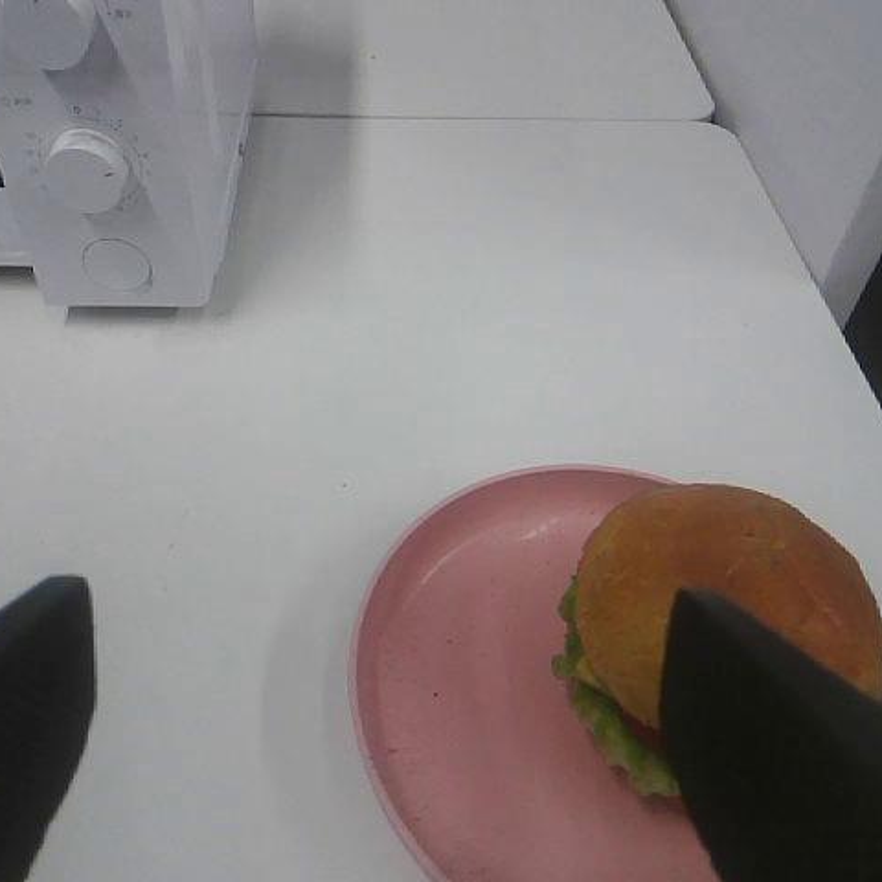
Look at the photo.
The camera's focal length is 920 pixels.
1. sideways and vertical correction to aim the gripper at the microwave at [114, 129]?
122 millimetres to the left, 39 millimetres up
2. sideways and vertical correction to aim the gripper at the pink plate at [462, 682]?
33 millimetres to the right, 161 millimetres down
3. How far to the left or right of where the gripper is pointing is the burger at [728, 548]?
113 millimetres to the right
